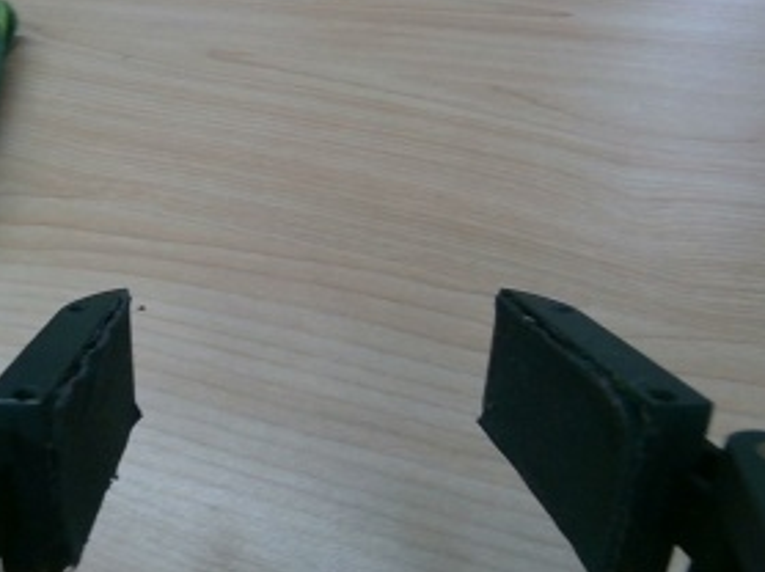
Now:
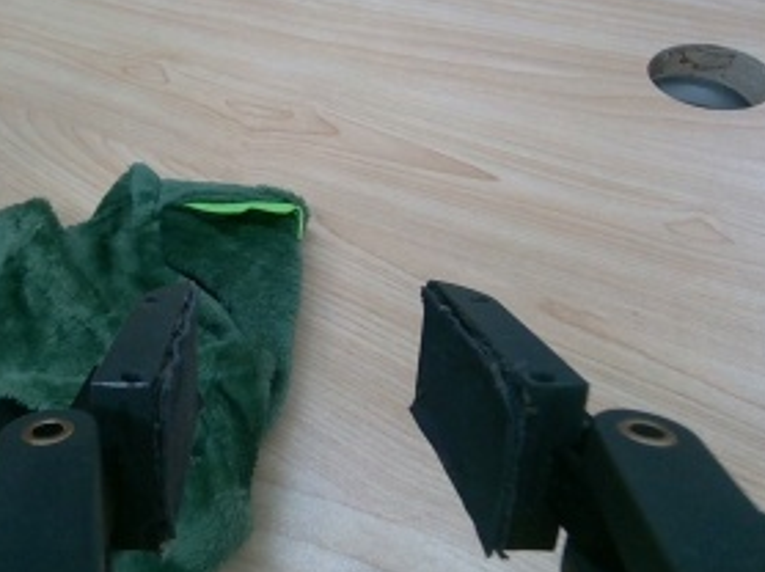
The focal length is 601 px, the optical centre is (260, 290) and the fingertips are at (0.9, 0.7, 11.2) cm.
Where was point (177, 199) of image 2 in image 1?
out of view
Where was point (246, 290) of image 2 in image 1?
out of view
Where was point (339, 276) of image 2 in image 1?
[50, 62]
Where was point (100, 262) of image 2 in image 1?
out of view
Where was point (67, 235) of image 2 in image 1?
out of view
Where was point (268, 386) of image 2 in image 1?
out of view
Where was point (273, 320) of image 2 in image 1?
out of view
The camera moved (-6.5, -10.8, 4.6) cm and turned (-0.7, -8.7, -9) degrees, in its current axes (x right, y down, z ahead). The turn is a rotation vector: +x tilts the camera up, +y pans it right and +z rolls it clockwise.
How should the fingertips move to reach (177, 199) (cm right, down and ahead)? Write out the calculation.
Same point in image 1: out of view, so can't triangulate
Depth ≈ 22.2 cm
Right of the camera = (x − centre x) × depth / focal length = (177 − 260) × 22.2 / 601 = -3.1 cm
Down from the camera = (y − centre y) × depth / focal length = (199 − 290) × 22.2 / 601 = -3.4 cm
From the fingertips = (right, down, depth) − fingertips = (-3.1, -3.4, 22.2) − (0.9, 0.7, 11.2) = (-4.0, -4.1, 11.0) cm
Between the fingers? no
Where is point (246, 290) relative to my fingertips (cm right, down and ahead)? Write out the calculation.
Same point in image 1: out of view, so can't triangulate
Depth ≈ 19.5 cm
Right of the camera = (x − centre x) × depth / focal length = (246 − 260) × 19.5 / 601 = -0.5 cm
Down from the camera = (y − centre y) × depth / focal length = (290 − 290) × 19.5 / 601 = 0.0 cm
From the fingertips = (right, down, depth) − fingertips = (-0.5, 0.0, 19.5) − (0.9, 0.7, 11.2) = (-1.4, -0.7, 8.3) cm
Between the fingers? no
